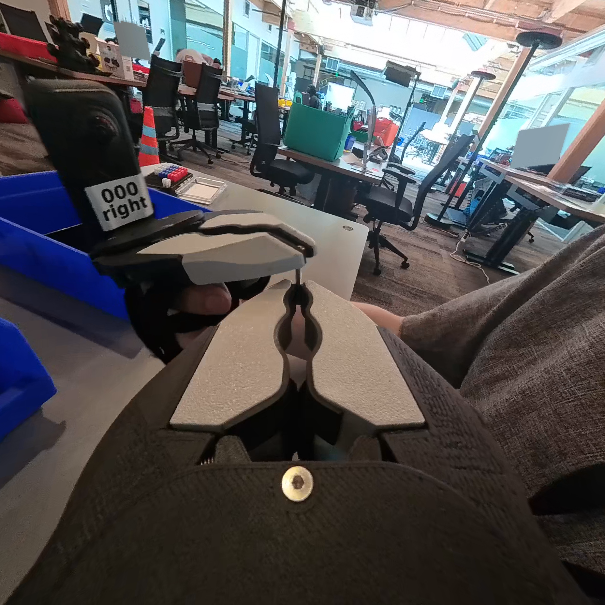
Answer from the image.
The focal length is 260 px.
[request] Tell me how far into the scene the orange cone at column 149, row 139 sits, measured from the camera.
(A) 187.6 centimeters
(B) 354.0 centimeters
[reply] (A)
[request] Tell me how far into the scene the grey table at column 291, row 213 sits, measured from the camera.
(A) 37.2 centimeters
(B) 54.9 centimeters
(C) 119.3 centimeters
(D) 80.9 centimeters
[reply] (D)
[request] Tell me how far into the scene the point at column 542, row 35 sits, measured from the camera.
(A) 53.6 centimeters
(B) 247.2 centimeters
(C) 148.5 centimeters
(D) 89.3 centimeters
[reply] (B)
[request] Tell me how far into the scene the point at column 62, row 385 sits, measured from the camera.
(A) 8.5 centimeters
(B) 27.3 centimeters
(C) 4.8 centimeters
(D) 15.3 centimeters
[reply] (B)
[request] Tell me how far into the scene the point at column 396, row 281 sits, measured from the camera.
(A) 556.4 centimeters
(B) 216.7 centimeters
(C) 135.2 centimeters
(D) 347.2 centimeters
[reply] (B)
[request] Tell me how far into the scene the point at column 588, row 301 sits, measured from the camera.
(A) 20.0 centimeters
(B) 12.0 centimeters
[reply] (A)
